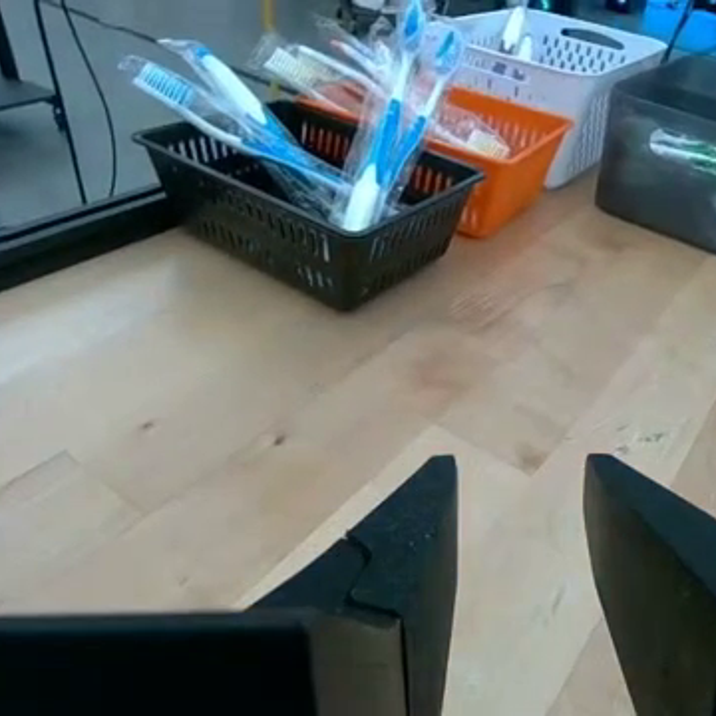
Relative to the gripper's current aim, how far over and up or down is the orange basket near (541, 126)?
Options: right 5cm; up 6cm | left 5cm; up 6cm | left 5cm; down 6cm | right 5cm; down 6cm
right 5cm; up 6cm
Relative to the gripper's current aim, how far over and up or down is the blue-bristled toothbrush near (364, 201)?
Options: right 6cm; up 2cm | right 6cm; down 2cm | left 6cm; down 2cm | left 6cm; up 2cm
left 6cm; up 2cm
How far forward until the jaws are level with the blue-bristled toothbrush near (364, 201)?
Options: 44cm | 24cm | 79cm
24cm
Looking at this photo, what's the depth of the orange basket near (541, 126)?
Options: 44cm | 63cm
44cm
